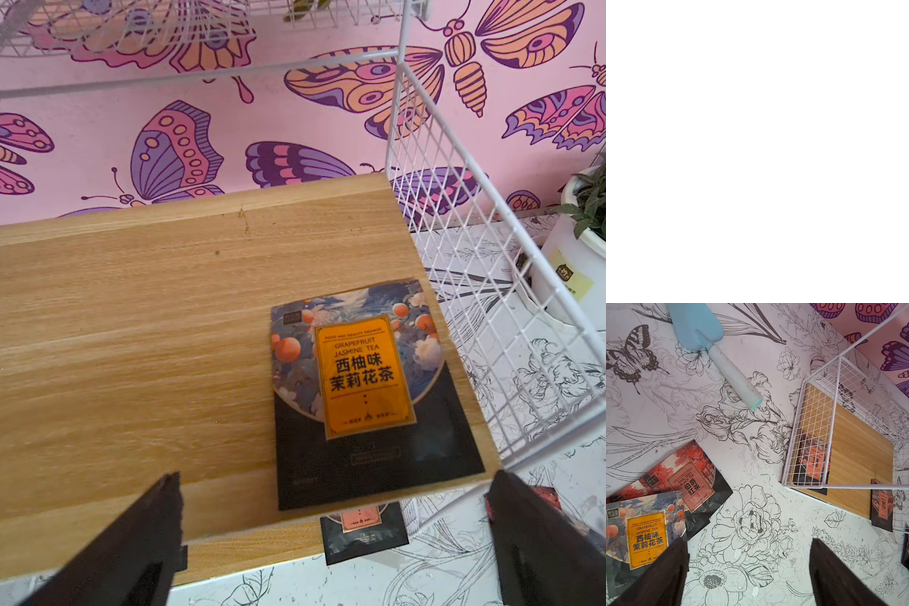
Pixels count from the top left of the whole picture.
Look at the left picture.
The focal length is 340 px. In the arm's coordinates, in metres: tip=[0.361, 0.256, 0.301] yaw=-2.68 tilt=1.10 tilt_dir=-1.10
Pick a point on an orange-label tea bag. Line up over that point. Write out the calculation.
Orange-label tea bag: at (362, 377)
Where the gripper would land: (340, 511)
Error right in the picture ~ 0.010 m
Error up in the picture ~ 0.049 m
Picture right, in the arm's axes = (cos(yaw), sin(yaw)) = (cos(-2.68), sin(-2.68)) = (-0.895, -0.445)
Picture up, in the arm's axes = (-sin(yaw), cos(yaw)) = (0.445, -0.895)
Move = error right * picture right + error up * picture up = 0.010 * (-0.895, -0.445) + 0.049 * (0.445, -0.895) = (0.013, -0.048) m
New position = tip + move = (0.361, 0.256) + (0.013, -0.048) = (0.374, 0.208) m
Distance to move = sqrt(0.013**2 + (-0.048)**2) = 0.050 m
Lined up to begin with (within 0.02 m)? 0.050 >= 0.02, so no
